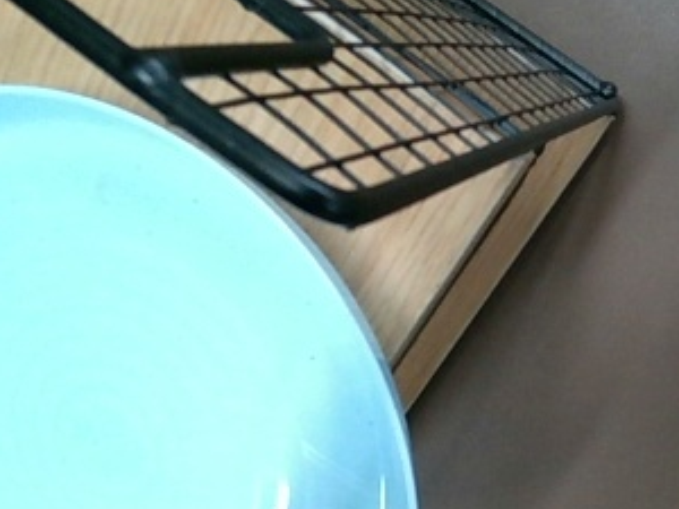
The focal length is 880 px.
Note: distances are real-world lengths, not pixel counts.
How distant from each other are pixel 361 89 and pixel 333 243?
58 mm

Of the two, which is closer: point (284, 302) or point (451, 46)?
point (284, 302)

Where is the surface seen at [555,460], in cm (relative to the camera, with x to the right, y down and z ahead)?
(9.2, 8.8, 36.4)

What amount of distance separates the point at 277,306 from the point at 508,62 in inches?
4.51

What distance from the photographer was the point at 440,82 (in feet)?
0.620

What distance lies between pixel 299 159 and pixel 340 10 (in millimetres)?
74

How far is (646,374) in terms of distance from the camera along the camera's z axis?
339 millimetres

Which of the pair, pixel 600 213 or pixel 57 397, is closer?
pixel 57 397

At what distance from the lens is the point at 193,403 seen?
0.734 feet

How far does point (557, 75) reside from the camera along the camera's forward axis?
30.1cm

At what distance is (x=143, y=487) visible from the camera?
0.778ft

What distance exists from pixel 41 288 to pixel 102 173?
0.039 m

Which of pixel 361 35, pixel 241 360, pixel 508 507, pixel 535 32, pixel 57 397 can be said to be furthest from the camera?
pixel 508 507

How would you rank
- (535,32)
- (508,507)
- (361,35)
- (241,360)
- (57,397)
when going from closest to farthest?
(361,35), (241,360), (57,397), (535,32), (508,507)

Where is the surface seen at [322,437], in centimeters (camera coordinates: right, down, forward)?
(-0.4, 4.3, 20.9)

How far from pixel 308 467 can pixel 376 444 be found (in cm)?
2.3

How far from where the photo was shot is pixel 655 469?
0.346 m

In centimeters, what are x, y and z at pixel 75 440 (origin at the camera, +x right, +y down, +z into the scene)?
(-6.9, 4.9, 24.2)

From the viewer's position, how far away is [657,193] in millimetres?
322

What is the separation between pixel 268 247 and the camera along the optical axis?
19.9cm

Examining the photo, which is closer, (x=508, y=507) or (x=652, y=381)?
(x=652, y=381)

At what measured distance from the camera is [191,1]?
0.666 feet

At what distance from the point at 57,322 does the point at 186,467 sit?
0.049 meters
